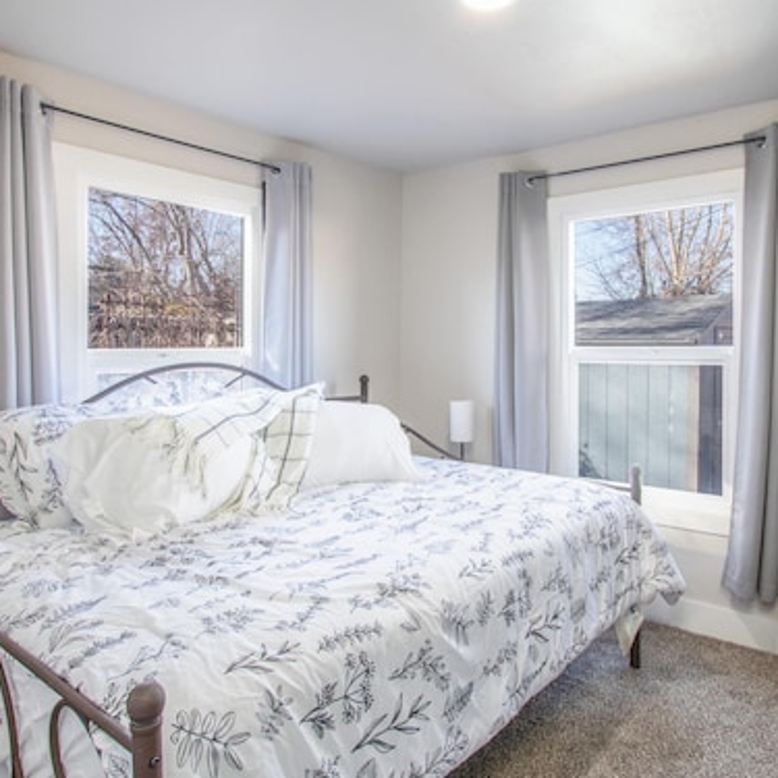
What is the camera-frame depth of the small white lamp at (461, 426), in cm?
348.6
